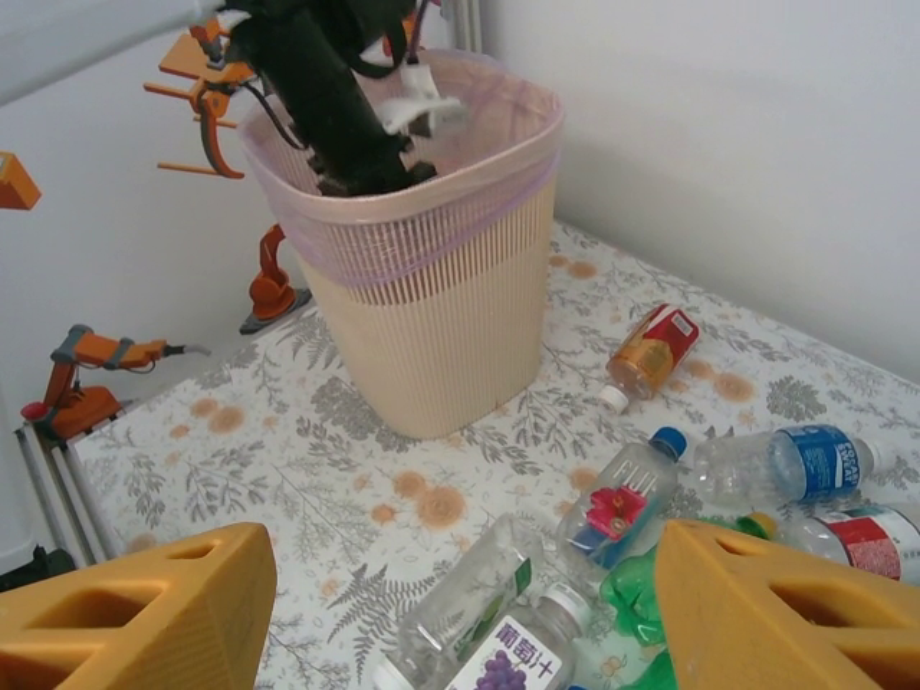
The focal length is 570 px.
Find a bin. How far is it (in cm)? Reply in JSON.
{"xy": [433, 331], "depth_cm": 48.8}
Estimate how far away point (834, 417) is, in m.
0.571
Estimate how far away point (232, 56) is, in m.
0.387
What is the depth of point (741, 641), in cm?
6.7
